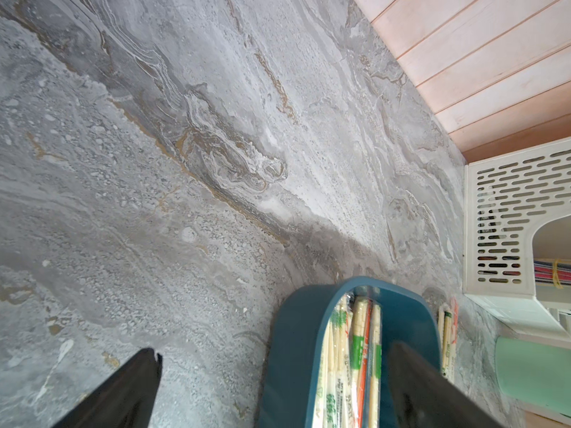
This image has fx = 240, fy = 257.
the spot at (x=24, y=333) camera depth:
11.1 cm
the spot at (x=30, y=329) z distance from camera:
11.2 cm
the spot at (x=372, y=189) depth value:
31.0 cm
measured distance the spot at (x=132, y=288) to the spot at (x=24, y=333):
4.9 cm
